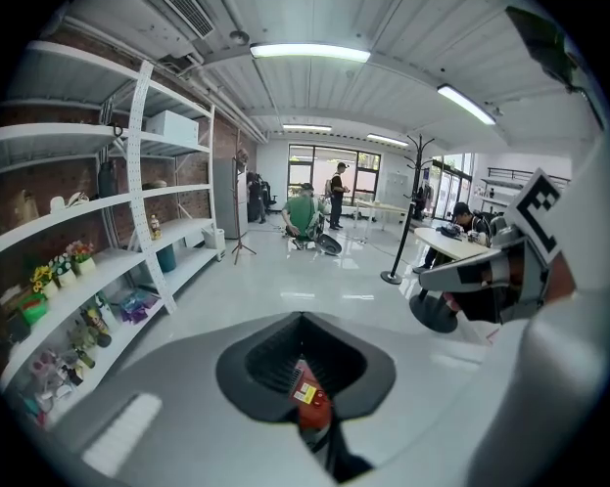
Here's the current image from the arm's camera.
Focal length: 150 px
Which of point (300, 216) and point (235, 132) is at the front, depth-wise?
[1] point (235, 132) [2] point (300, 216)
[2] point (300, 216)
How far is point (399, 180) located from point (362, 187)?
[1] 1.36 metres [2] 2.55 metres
[1] 1.36 metres
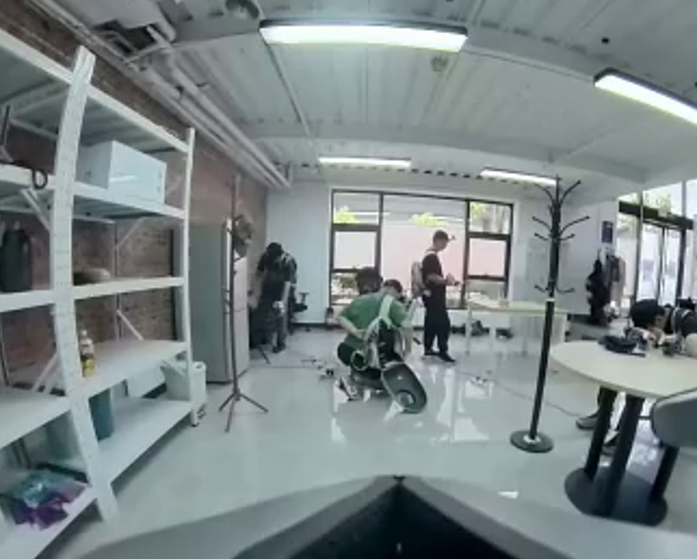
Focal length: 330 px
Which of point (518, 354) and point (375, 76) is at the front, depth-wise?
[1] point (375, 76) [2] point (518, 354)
[1] point (375, 76)
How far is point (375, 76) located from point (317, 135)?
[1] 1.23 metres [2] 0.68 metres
[1] 1.23 metres
